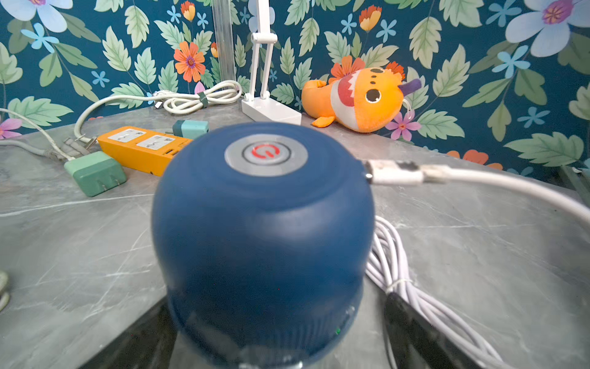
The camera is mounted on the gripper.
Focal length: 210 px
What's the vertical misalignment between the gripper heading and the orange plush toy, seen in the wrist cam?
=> 0.055 m up.
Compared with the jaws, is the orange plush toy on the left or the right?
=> Right.
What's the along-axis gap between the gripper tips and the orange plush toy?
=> Around 0.313 m.
